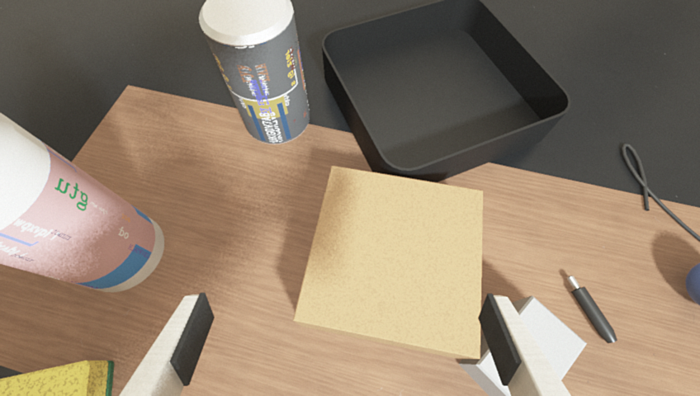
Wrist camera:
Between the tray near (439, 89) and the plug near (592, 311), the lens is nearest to the plug.
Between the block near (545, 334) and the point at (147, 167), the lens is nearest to the block near (545, 334).
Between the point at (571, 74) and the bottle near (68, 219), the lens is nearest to the bottle near (68, 219).
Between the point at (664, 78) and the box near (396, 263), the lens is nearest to the box near (396, 263).
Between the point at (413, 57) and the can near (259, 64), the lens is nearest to the can near (259, 64).
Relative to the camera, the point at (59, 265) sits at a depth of 20 centimetres.
